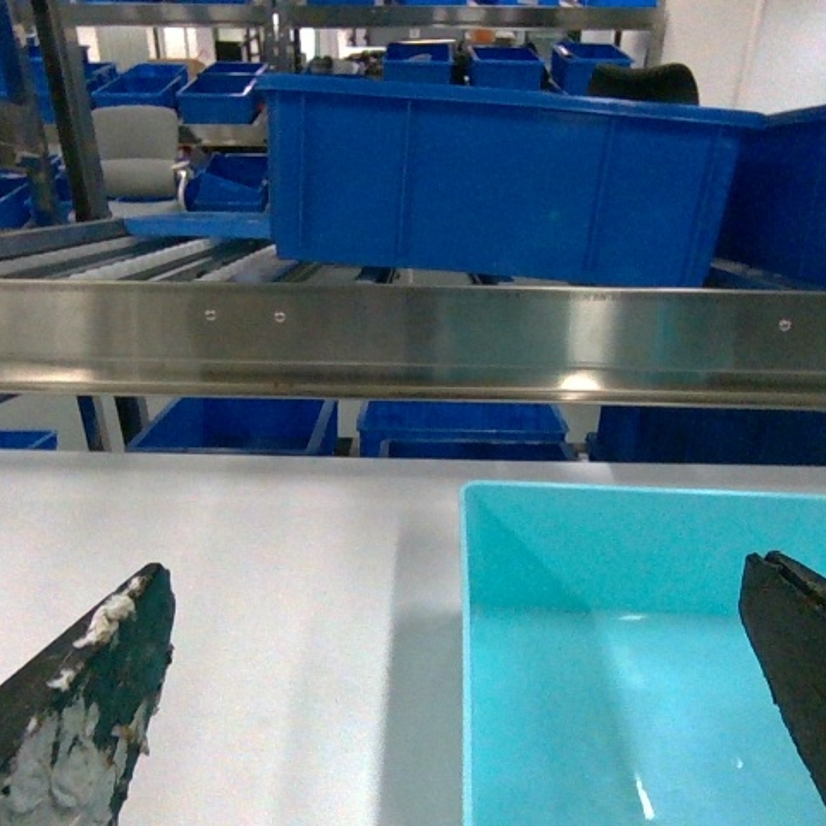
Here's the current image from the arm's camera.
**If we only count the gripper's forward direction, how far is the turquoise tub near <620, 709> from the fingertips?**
0.191m along the approach axis.

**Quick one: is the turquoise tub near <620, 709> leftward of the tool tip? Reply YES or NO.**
NO.

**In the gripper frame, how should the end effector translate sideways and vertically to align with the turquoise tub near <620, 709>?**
Move 0.121m right and 0.283m down.

